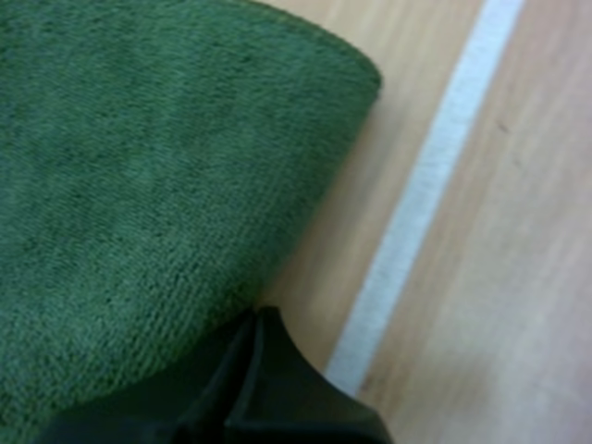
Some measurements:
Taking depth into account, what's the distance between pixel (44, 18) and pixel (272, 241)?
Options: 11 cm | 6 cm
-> 11 cm
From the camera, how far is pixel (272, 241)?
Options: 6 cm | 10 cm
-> 10 cm
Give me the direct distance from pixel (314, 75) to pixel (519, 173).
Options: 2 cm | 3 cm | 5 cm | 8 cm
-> 8 cm
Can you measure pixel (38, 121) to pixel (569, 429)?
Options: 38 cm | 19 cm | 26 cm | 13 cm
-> 19 cm
